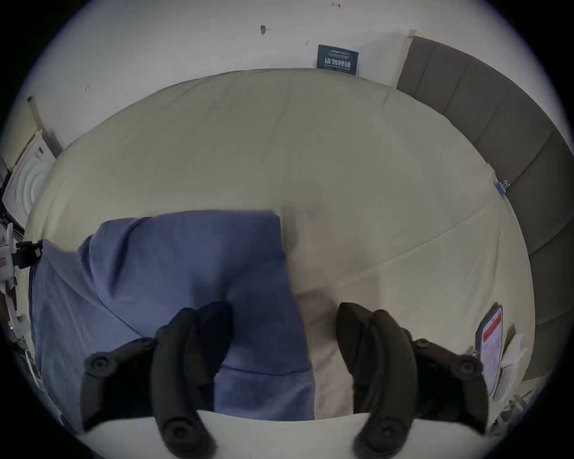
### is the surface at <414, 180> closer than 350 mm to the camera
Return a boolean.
true

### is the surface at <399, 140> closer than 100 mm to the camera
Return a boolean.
false

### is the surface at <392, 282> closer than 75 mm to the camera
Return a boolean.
false

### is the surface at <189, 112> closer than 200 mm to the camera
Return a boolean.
false

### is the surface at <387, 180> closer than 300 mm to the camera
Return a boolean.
true

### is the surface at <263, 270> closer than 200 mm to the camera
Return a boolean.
true

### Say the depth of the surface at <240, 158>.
165 mm

